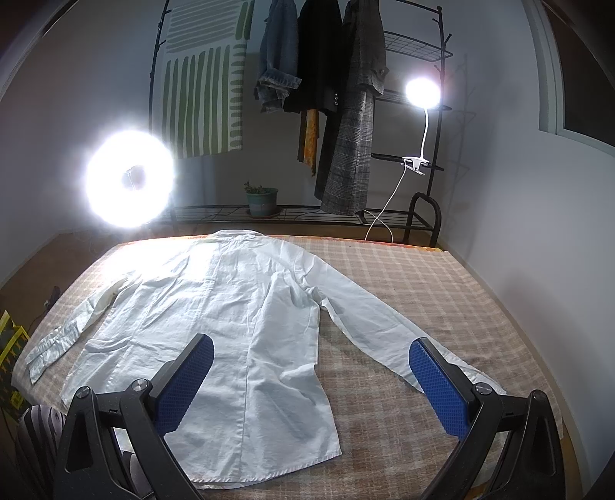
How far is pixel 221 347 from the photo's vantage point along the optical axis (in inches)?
12.68

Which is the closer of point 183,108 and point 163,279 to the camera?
point 163,279

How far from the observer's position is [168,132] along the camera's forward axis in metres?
0.84

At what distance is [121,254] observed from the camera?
594 mm

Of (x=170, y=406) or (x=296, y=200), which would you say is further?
(x=296, y=200)

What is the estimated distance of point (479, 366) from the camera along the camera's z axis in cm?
29.9

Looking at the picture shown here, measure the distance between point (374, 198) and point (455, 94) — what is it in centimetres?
100.6

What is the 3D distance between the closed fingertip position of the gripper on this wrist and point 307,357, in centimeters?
21.1

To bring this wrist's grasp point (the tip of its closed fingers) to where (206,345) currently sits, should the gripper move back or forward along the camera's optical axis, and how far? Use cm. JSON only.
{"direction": "back", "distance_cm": 3.0}

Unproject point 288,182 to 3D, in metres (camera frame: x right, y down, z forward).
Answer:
(-0.144, -0.576, 1.534)

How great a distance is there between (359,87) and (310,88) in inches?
6.45

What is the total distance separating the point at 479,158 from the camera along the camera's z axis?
3.215 feet

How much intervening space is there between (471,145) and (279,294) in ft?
4.63

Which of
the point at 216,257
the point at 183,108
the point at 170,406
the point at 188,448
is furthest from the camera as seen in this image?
the point at 183,108

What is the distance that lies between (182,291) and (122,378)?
8.86 inches

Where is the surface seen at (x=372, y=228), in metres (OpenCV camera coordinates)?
(0.297, -0.182, 1.088)

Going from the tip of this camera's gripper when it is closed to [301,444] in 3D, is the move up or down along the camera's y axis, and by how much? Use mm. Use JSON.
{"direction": "down", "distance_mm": 161}

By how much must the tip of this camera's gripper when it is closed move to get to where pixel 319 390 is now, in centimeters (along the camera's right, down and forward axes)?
(1.1, 11.8, 13.7)

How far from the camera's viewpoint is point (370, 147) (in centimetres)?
84.2

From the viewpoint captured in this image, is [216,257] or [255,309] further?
[216,257]

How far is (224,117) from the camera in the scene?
837 millimetres

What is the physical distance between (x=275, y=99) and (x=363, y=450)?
0.95 m

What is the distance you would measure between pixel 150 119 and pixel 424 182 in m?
1.78

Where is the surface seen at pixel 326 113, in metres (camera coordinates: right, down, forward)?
(0.057, -0.529, 0.692)

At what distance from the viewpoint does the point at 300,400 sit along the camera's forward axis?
252mm

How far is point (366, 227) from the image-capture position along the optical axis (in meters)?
1.10

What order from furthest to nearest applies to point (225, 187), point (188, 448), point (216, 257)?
point (225, 187) > point (216, 257) > point (188, 448)
